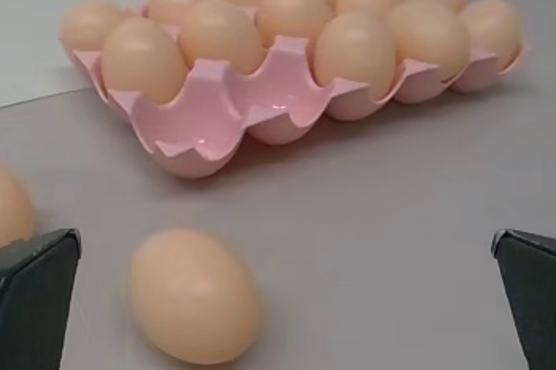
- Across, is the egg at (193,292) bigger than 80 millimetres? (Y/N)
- N.
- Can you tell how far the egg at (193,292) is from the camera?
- Approx. 191 millimetres.
